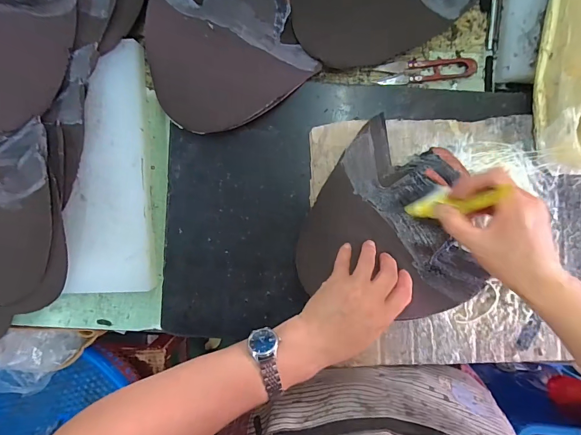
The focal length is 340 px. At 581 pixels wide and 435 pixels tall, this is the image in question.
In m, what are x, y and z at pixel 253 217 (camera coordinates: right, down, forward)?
(-0.044, 0.000, 0.402)

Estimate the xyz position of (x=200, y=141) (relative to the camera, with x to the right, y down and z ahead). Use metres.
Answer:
(-0.103, -0.087, 0.393)

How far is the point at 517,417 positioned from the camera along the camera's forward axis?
900 millimetres

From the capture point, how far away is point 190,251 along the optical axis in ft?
1.332

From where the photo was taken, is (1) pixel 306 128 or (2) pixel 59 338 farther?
(2) pixel 59 338

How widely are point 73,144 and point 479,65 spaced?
485 mm

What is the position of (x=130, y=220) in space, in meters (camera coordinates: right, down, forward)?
(-0.190, 0.003, 0.408)

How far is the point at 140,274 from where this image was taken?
16.37 inches

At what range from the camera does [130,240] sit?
0.410 metres

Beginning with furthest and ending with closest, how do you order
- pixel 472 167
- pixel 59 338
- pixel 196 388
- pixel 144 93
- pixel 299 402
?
pixel 59 338, pixel 144 93, pixel 472 167, pixel 299 402, pixel 196 388

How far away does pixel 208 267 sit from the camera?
1.335 feet

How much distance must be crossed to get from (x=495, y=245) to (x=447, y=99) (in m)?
0.187

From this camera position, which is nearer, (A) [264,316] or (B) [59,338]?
(A) [264,316]

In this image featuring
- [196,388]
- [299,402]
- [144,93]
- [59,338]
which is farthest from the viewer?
[59,338]

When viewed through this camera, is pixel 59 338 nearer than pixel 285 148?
No

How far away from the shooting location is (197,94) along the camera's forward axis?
1.276 ft

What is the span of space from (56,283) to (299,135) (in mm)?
334

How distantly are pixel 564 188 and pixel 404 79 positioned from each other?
0.214 meters

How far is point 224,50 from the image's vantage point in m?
0.397

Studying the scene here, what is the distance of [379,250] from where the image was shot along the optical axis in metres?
0.379

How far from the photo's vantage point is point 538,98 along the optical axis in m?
0.362

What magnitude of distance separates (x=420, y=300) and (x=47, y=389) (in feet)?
2.648

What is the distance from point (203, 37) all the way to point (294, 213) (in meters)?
0.228
